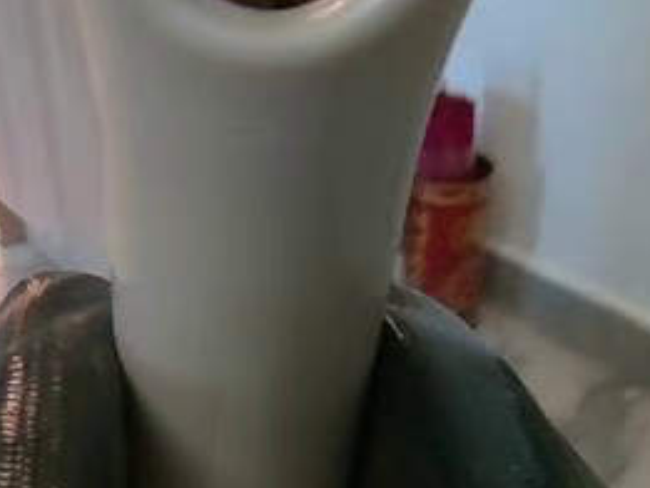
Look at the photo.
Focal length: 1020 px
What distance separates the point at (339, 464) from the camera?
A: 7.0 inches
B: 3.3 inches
B
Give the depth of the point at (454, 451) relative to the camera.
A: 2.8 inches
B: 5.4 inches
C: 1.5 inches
A
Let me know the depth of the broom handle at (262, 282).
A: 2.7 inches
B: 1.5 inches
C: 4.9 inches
A
